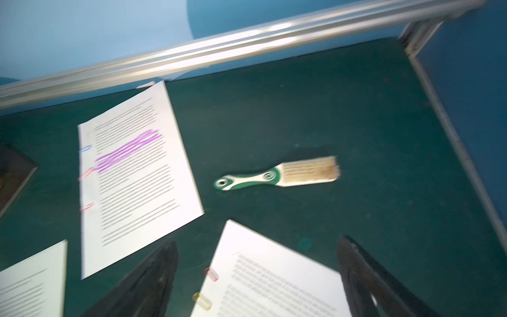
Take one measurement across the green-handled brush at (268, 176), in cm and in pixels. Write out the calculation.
Real size ≈ 19.8 cm
Edge pixels: (213, 185), (338, 167)
Apparent size = √((338 − 213)² + (185 − 167)²) = 126 px
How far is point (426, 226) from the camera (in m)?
0.235
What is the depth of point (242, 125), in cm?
33.4
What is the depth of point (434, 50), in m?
0.280
